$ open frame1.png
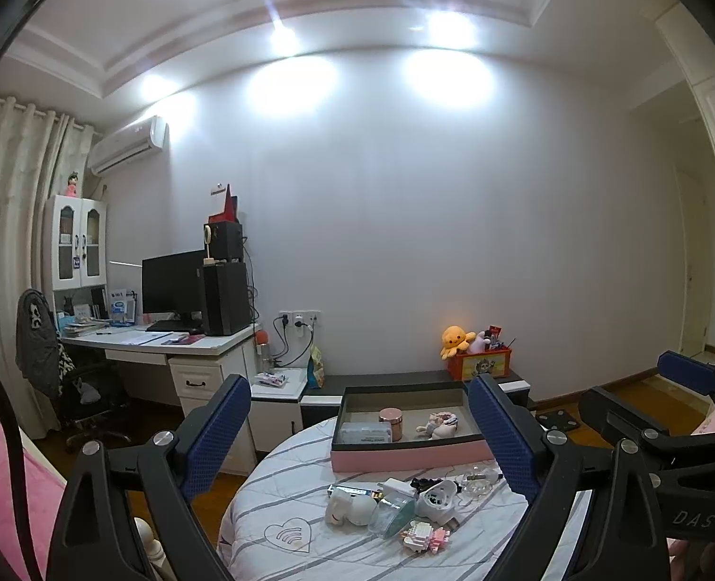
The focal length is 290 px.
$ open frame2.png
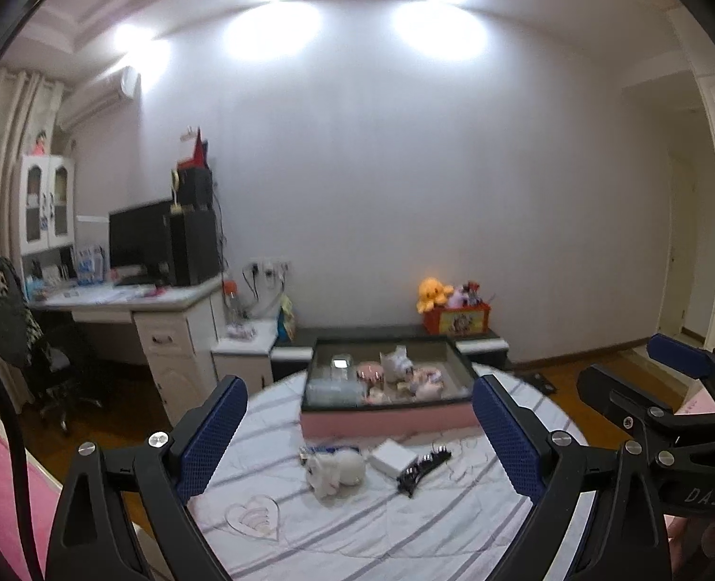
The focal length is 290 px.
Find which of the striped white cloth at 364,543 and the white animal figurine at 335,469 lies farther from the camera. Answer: The white animal figurine
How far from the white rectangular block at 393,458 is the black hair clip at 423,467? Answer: 0.04 metres
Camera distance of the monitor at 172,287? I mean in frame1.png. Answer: 1.49 metres
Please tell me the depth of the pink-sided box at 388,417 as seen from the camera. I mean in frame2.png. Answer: 0.37 metres
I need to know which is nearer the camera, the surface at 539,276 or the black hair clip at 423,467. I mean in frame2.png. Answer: The black hair clip at 423,467
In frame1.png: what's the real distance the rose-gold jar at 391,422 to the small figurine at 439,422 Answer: 0.09 metres
